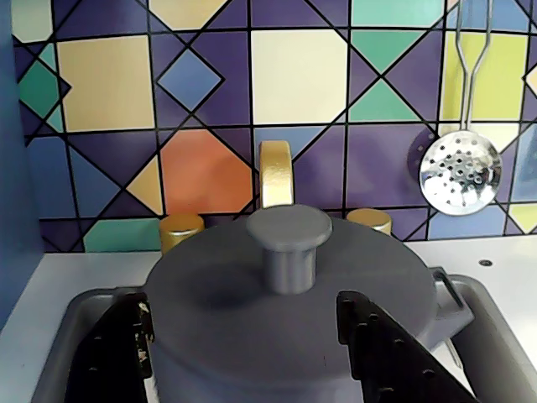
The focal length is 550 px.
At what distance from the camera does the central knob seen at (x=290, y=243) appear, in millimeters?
Estimated at 152 mm.
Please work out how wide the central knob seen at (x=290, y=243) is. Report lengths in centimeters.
roughly 2.1 cm
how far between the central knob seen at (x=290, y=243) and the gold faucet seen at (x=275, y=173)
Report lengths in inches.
The distance is about 4.3 in.
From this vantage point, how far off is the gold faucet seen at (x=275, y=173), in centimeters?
It's 25.8 cm away.
